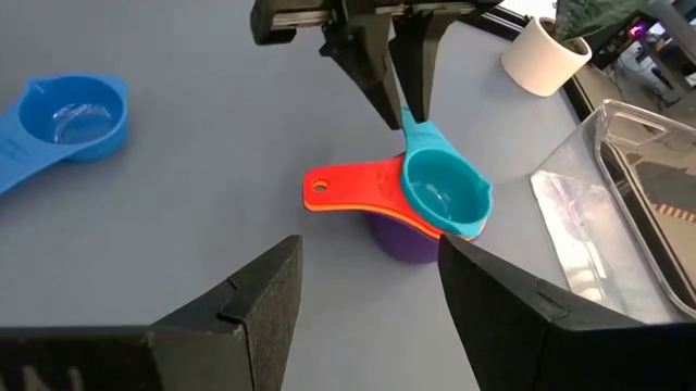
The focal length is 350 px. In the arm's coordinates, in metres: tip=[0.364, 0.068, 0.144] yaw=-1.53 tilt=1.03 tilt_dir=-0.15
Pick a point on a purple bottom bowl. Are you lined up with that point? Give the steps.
Purple bottom bowl: pixel (407, 244)
Going straight down, the gripper lands at: (293, 362)
Gap right in the picture ≈ 0.075 m
Gap up in the picture ≈ 0.084 m
Picture right, in the arm's axes = (cos(yaw), sin(yaw)) = (cos(-1.53), sin(-1.53)) = (0.041, -0.999)
Picture up, in the arm's axes = (-sin(yaw), cos(yaw)) = (0.999, 0.041)
Move = gap right × picture right + gap up × picture up = 0.075 × (0.041, -0.999) + 0.084 × (0.999, 0.041) = (0.087, -0.071) m
New position = tip + move = (0.364, 0.068) + (0.087, -0.071) = (0.451, -0.003) m
Distance to move = √(0.087² + (-0.071)²) = 0.112 m
Lined up (within 0.02 m)? 0.112 ≥ 0.02, so no
